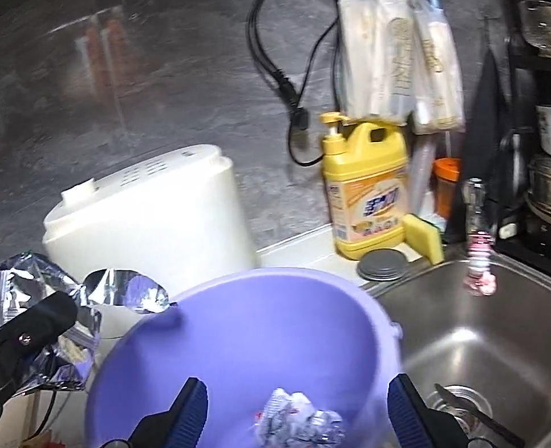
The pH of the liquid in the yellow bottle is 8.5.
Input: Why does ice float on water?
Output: Ice is less dense than liquid water.
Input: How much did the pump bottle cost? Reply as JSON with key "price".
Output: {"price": "can't tell from the photo"}
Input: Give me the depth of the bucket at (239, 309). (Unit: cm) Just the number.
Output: 27.7
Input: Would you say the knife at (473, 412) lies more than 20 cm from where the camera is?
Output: Yep
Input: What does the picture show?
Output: A kitchen counter with a purple tub holding a crumpled item, a white appliance, a yellow pump bottle and a metal sink.
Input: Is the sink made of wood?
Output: No, it's metal.
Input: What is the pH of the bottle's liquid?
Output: 8.5
